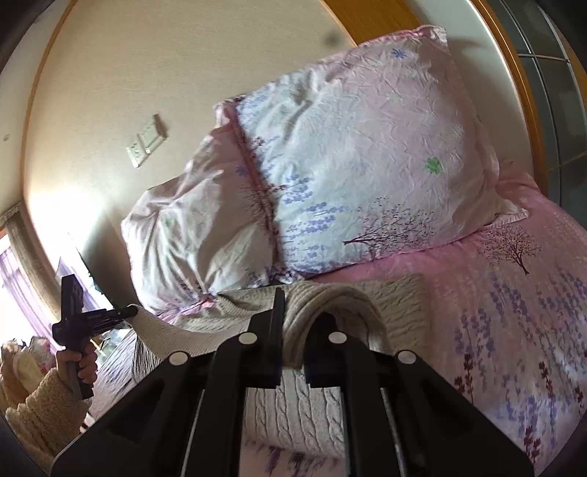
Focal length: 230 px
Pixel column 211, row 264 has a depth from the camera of 41.9 centimeters.
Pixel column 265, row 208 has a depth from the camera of 41.1 centimeters.
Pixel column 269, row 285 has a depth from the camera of 40.8 centimeters.
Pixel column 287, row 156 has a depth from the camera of 34.7 centimeters.
